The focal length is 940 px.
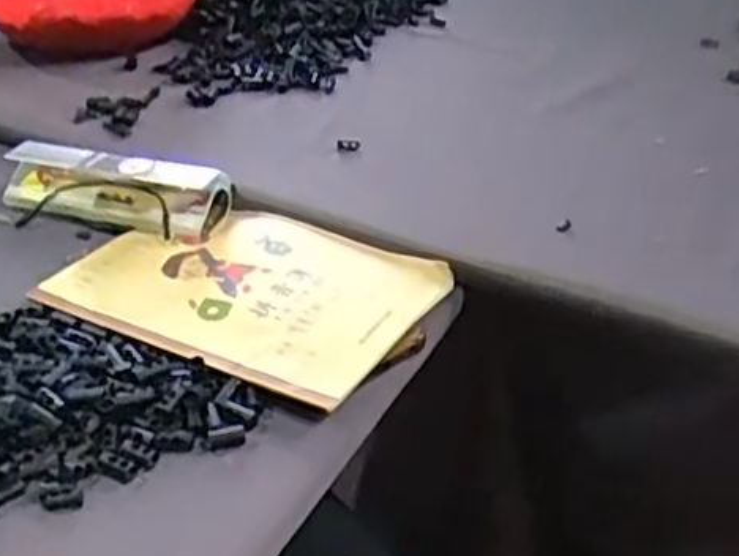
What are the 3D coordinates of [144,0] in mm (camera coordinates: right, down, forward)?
(-196, -242, 832)

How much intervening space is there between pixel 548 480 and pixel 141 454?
0.311m

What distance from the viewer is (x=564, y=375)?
59.0 centimetres

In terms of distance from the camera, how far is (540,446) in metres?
0.638

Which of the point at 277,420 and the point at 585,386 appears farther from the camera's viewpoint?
the point at 585,386

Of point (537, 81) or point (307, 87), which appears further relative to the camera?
point (537, 81)

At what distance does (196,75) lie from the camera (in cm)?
82.2

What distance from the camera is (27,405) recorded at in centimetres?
47.5

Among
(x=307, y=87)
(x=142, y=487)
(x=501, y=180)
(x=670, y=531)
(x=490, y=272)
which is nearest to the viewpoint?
(x=142, y=487)

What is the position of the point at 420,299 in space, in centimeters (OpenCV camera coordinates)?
(3.1, 1.3, 56.4)

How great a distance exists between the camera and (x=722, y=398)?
1.747 feet

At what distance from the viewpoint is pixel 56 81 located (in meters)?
0.809

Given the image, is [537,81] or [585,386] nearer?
[585,386]

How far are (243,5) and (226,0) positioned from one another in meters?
0.017

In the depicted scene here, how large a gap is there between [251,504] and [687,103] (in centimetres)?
52.6

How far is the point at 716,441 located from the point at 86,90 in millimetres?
563

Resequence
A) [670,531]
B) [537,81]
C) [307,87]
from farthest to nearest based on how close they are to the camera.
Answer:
[537,81], [307,87], [670,531]

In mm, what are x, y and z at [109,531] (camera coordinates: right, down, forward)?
(-116, 113, 423)

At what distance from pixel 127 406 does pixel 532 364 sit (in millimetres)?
256

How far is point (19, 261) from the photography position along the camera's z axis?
604 millimetres

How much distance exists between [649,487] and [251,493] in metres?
0.295

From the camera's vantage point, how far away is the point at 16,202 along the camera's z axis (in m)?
0.664

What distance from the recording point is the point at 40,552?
0.413m
